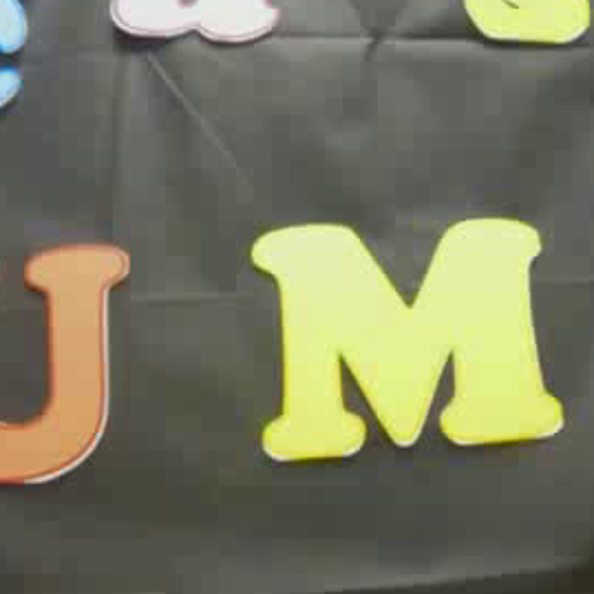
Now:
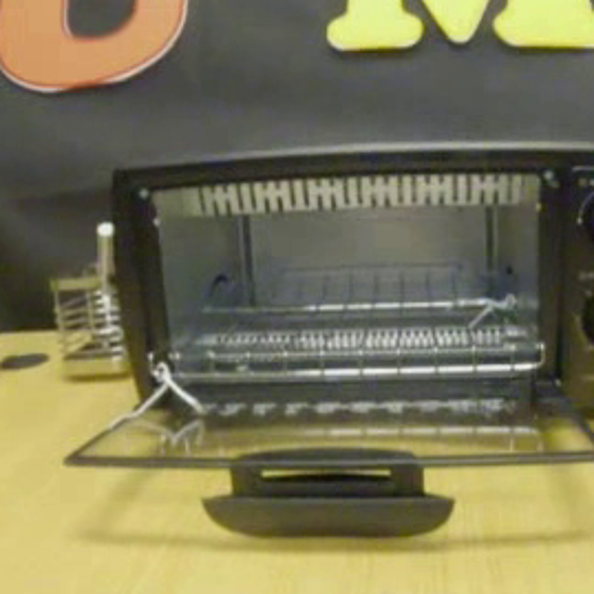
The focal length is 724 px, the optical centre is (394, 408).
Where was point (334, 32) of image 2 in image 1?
[270, 437]
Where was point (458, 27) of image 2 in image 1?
[402, 428]
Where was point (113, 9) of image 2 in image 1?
[27, 389]
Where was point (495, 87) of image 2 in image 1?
[442, 494]
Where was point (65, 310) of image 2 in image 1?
out of view
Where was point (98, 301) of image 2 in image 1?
out of view
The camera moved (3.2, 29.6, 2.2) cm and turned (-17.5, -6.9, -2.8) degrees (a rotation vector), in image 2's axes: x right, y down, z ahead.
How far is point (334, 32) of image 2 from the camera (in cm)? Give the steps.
Match in image 1: (270, 437)
Lens distortion: too large to triangulate
Depth by eye: about 74.0 cm
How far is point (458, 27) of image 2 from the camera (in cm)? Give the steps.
Match in image 1: (402, 428)
Lens distortion: too large to triangulate
Depth by eye: about 73.7 cm
